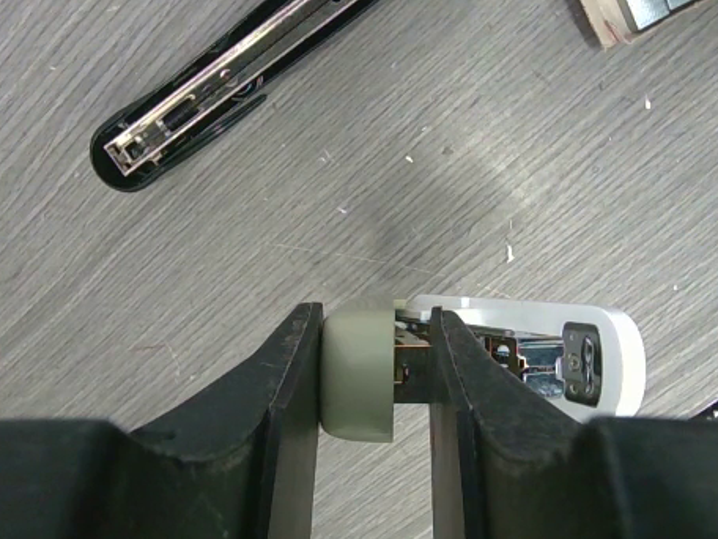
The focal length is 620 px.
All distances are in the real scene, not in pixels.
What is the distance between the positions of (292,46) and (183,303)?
0.404 ft

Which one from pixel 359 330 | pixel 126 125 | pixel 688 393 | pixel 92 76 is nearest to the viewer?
pixel 359 330

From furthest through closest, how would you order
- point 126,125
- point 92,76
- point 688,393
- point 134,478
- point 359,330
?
1. point 688,393
2. point 92,76
3. point 126,125
4. point 359,330
5. point 134,478

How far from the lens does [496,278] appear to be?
0.26 meters

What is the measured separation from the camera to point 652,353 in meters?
0.27

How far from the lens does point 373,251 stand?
0.26 m

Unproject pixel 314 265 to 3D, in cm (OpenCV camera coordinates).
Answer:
(-1.9, -0.2, 26.4)

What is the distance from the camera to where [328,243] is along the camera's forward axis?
0.854ft

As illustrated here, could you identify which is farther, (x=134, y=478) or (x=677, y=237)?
(x=677, y=237)

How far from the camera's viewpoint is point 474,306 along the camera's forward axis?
0.603 ft

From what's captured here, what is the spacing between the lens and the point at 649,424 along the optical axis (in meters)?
0.04

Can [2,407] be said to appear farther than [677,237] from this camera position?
Yes

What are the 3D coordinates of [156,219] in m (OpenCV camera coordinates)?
(-0.085, -0.021, 0.262)

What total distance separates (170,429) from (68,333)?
233mm

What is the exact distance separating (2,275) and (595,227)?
0.26 metres

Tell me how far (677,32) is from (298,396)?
0.697ft

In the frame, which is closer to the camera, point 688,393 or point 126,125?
point 126,125

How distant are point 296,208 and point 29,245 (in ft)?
0.39

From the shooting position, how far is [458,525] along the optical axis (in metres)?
0.08

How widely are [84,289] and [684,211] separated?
257mm

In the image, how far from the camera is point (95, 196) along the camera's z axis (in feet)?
0.85

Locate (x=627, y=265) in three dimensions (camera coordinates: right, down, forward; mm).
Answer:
(112, -2, 254)

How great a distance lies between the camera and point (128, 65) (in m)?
0.24
